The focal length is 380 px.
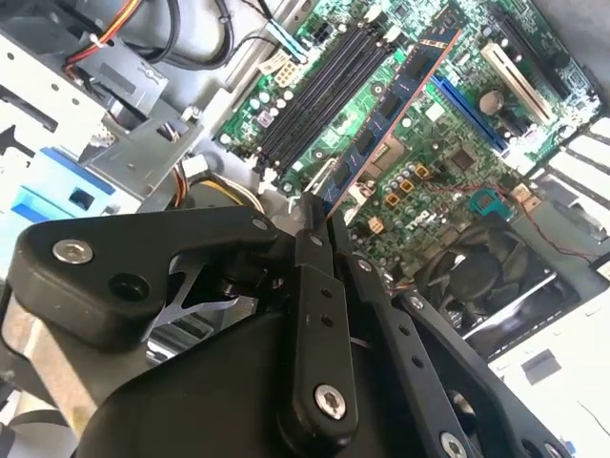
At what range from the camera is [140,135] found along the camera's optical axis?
0.843ft

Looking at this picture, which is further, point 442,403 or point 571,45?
point 571,45

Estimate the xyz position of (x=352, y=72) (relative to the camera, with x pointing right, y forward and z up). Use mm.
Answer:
(39, 305, 127)

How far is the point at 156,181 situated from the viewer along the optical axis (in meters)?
0.221

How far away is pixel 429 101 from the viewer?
32.2cm

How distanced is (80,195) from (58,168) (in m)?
0.017

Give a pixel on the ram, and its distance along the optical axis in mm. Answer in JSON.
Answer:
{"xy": [391, 105], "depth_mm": 144}

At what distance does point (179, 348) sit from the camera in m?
0.264

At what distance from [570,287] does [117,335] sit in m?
0.281

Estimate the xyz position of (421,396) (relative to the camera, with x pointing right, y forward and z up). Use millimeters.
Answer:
(22, 70, -32)

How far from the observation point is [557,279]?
25.3 centimetres

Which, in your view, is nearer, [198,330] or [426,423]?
[426,423]

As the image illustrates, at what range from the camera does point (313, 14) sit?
11.41 inches

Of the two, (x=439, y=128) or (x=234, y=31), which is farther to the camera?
(x=439, y=128)

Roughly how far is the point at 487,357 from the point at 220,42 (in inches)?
12.59

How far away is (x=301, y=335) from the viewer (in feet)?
0.240

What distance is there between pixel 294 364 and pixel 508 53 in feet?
1.075

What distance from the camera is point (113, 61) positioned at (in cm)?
26.4
